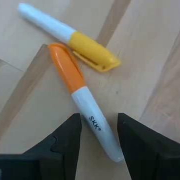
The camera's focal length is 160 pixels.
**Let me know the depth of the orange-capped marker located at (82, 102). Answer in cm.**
I'd estimate 9 centimetres.

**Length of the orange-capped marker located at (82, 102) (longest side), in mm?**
Best guess, 79 millimetres.

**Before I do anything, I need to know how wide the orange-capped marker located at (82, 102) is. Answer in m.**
roughly 0.01 metres

